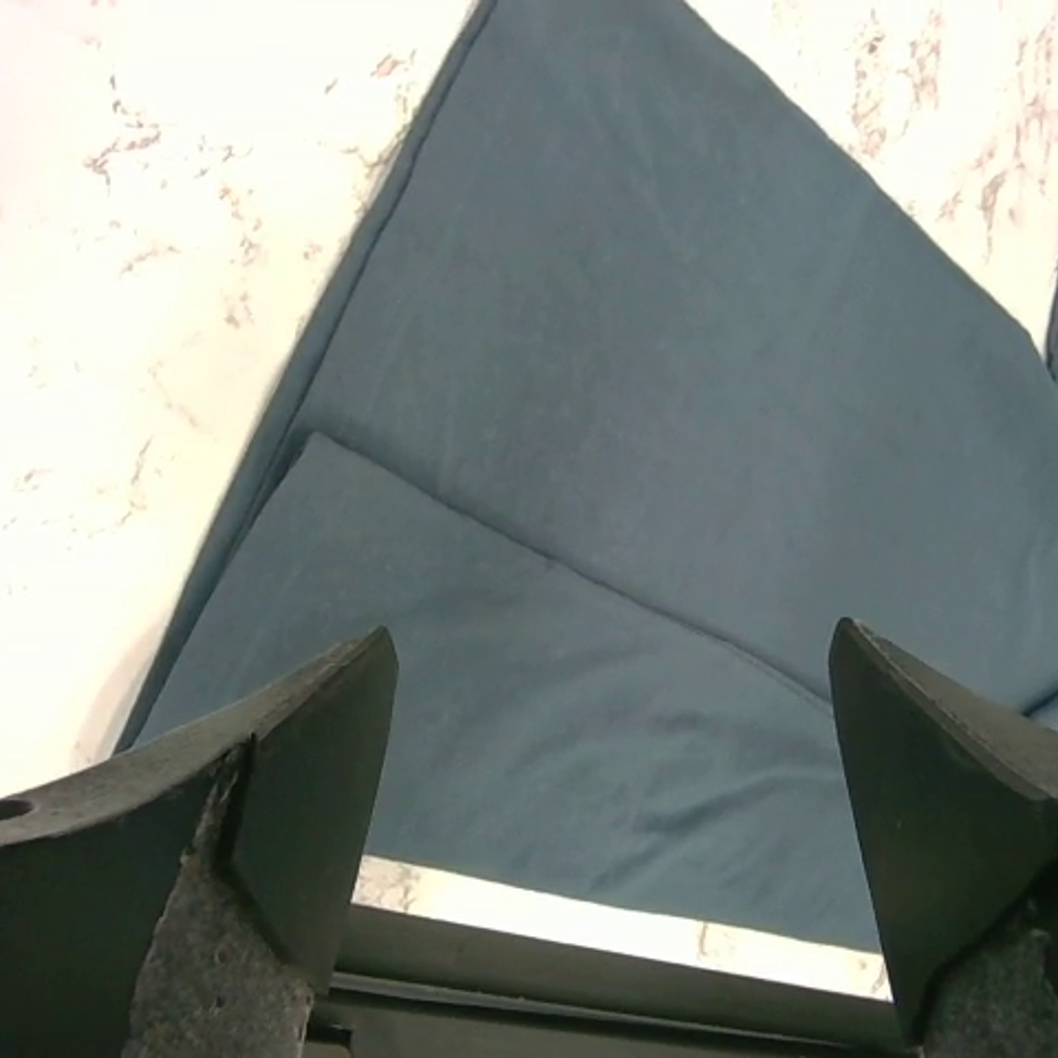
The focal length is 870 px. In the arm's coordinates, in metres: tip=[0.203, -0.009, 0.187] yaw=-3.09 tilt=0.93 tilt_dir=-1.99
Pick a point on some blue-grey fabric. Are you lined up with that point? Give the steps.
Blue-grey fabric: pixel (666, 408)
Going straight down, the gripper lands at: (345, 549)
Offset right in the picture ≈ 0.136 m
Offset up in the picture ≈ 0.053 m
Picture right, in the arm's axes = (cos(yaw), sin(yaw)) = (cos(-3.09), sin(-3.09)) = (-0.999, -0.052)
Picture up, in the arm's axes = (-sin(yaw), cos(yaw)) = (0.052, -0.999)
Move = offset right × picture right + offset up × picture up = 0.136 × (-0.999, -0.052) + 0.053 × (0.052, -0.999) = (-0.133, -0.060) m
Goal = tip + move = (0.203, -0.009) + (-0.133, -0.060) = (0.070, -0.069) m
Length of the move = √((-0.133)² + (-0.060)²) = 0.146 m
Lined up (within 0.02 m)? 0.146 ≥ 0.02, so no
